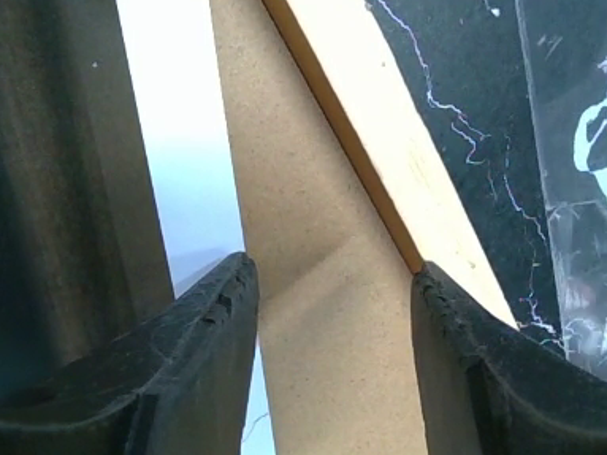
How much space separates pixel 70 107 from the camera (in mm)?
130

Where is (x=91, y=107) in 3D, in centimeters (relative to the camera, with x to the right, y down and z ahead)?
(-4.0, -2.3, 13.2)

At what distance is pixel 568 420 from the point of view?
0.065 metres

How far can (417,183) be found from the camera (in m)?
0.166

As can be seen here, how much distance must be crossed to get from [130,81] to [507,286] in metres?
0.127

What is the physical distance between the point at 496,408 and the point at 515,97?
0.407 feet

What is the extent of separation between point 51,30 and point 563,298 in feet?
0.555

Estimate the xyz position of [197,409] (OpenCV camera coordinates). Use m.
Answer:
(-0.013, 0.023, 0.090)

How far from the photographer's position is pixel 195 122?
0.465 ft

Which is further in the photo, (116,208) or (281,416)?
(281,416)

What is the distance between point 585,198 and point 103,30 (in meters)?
0.148

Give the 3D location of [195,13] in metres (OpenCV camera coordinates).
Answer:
(-0.021, -0.042, 0.133)

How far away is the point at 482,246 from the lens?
194 mm

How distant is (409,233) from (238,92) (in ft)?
0.185

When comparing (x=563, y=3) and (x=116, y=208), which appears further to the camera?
(x=563, y=3)

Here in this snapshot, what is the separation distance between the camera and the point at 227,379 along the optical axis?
112 mm

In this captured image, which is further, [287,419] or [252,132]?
[287,419]

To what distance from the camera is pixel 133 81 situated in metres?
0.133

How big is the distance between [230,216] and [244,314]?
1.19 inches

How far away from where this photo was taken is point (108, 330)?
0.493 ft

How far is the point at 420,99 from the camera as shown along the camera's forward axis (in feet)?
0.549
